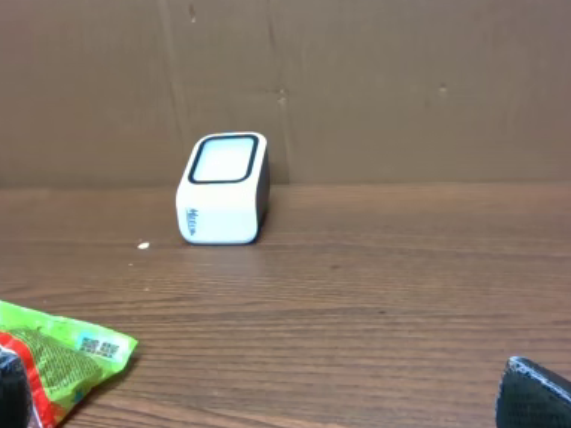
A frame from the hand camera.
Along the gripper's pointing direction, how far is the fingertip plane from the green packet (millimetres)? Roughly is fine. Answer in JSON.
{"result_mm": 208}
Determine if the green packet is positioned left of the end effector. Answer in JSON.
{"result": true}
